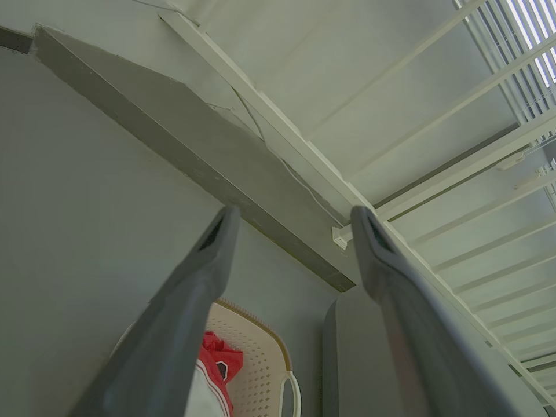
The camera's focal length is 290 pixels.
For this photo, is the spot at x=276, y=248 or the spot at x=202, y=147 closer to the camera? Answer: The spot at x=202, y=147.
For this photo, is the spot at x=193, y=191 or the spot at x=490, y=331 closer to the camera? Answer: The spot at x=193, y=191.
Can you measure the spot at x=276, y=248 to the spot at x=446, y=80? Answer: 27.2 inches.
What's the depth to the spot at x=523, y=80? Answer: 28.2 inches.
What distance separates the spot at x=446, y=80 from the camera? Answer: 30.2 inches.
